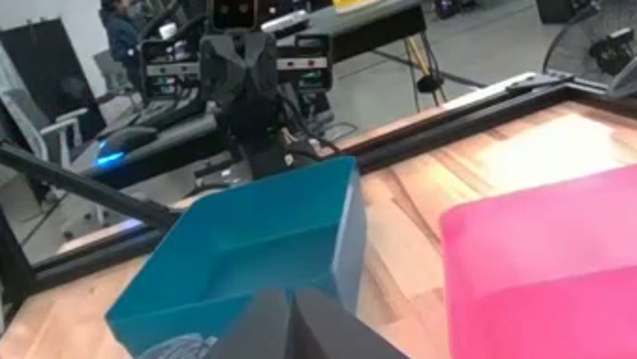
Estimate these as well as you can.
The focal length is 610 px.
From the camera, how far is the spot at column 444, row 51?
Approx. 211 inches.
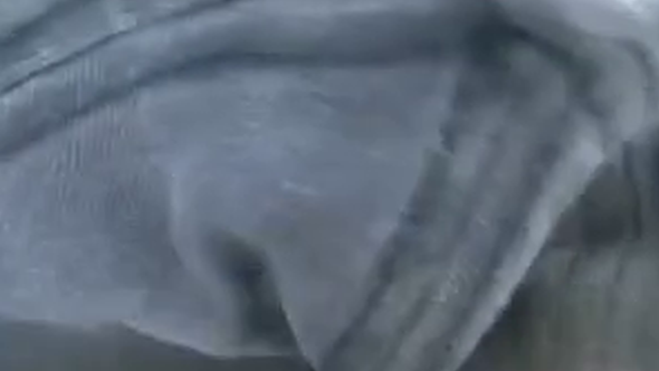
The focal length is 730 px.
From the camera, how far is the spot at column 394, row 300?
Approx. 4 inches.
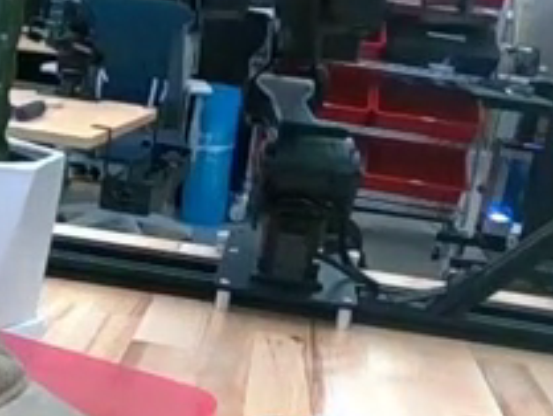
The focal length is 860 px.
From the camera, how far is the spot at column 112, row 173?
Approx. 90 inches.
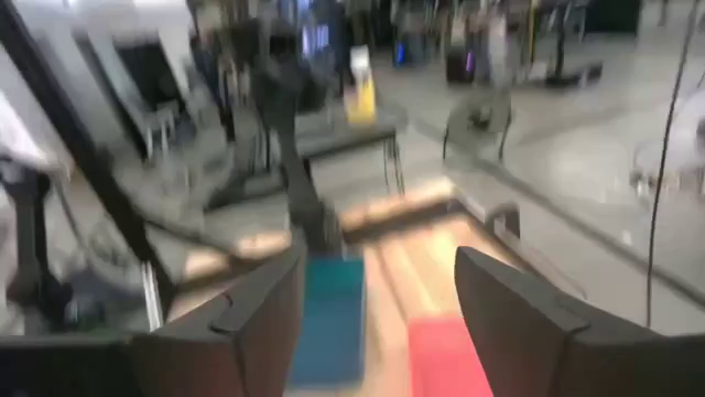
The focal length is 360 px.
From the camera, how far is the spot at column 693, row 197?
Approx. 82 inches.
